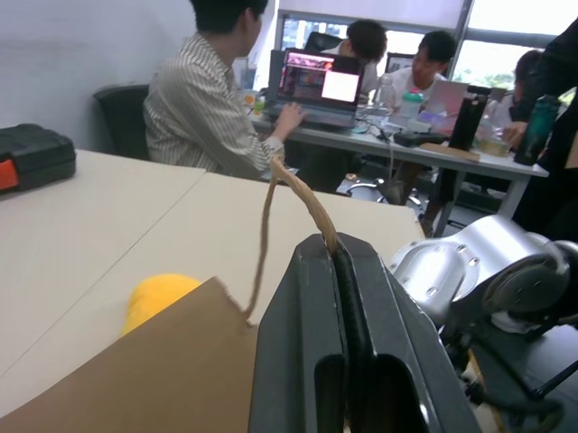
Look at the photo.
distance from camera to the point at [81, 331]:
36 cm
real distance the point at [495, 158] to the point at [411, 98]:
42 cm
the point at [244, 152] to the point at [81, 331] straight line:
75 cm
depth to the point at [495, 158]:
130 cm
the point at [211, 50] distance to camera:
96 cm
depth to the point at [244, 152]:
104 cm
more distant of the point at [419, 257] / the point at [137, 292]:
the point at [137, 292]
dist the point at [137, 292] to the point at [211, 50]:
83 cm
